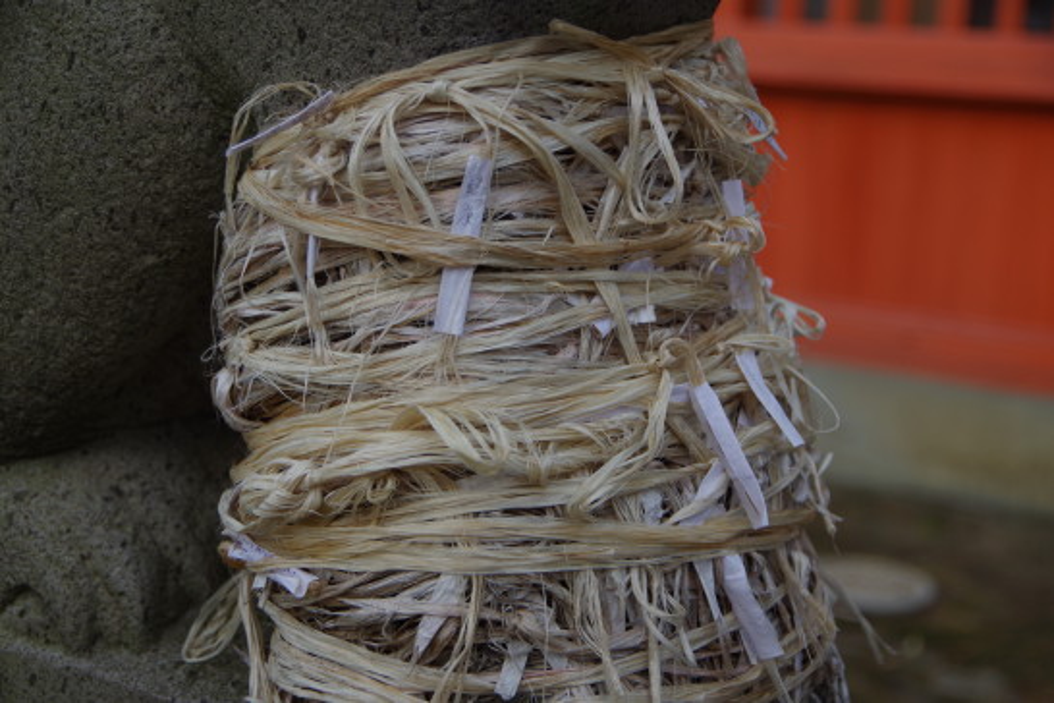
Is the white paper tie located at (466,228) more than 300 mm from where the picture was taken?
yep
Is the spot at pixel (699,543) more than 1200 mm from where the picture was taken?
nope
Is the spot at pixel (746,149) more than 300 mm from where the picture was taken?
yep
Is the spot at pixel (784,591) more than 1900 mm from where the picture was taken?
nope
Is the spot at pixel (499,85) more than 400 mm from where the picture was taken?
yep
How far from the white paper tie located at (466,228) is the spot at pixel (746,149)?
approximately 140 mm
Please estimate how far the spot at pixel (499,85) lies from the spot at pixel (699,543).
approximately 200 mm
